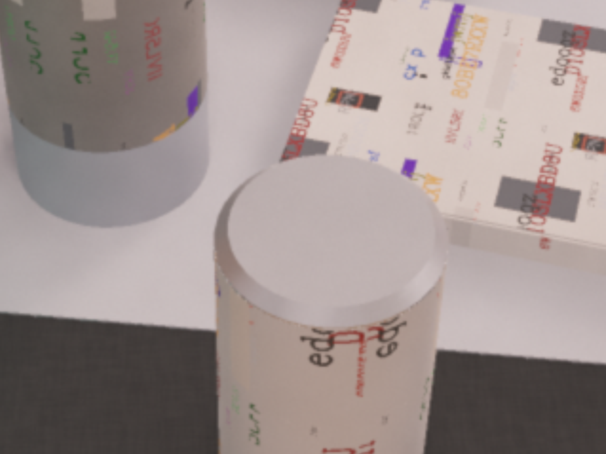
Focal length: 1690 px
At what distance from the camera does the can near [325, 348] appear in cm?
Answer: 46.2 centimetres
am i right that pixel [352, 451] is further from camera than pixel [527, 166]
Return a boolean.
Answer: false
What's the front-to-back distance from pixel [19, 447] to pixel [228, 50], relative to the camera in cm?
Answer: 13.9 centimetres
